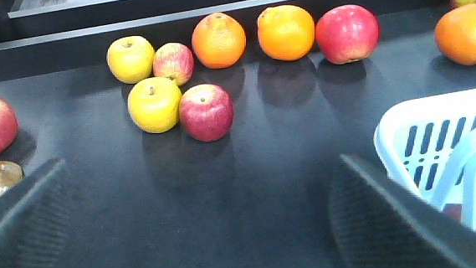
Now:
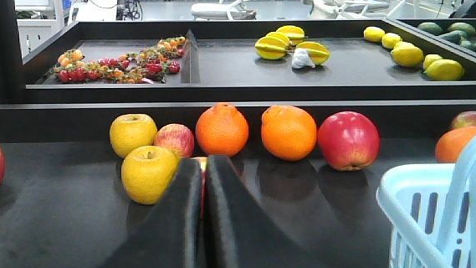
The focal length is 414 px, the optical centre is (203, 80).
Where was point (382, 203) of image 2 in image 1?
[379, 149]
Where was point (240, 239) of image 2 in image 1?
on the gripper
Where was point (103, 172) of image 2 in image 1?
[111, 101]
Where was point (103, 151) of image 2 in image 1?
[105, 75]
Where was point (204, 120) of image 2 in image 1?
[199, 36]
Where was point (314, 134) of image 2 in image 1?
[312, 32]
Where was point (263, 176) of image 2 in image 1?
[263, 82]
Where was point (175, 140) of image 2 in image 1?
[173, 63]
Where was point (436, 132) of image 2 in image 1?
[436, 1]
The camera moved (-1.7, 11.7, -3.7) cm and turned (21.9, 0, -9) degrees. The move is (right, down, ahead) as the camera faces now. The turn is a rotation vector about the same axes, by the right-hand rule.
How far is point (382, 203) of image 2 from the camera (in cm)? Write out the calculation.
Same point in image 1: (379, 149)
Lens distortion: small
Without the rotation = (379, 149) rotated by (-21.9, 0, 9) degrees = (380, 366)
Parallax in y = 366 - 203 = 163 px
Pixels from centre = 366 - 80 = 286 px
Depth = (focal length * move down - pixels from centre * move ahead) / parallax = (414 * 11.7 - 286 * (-3.7)) / 163 = (4843.8 - (-1058.2)) / 163 = 5902 / 163 = 36.2 cm
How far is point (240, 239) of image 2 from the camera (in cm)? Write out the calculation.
Same point in image 1: it moves with the camera, so can't triangulate
Depth: about 7.5 cm
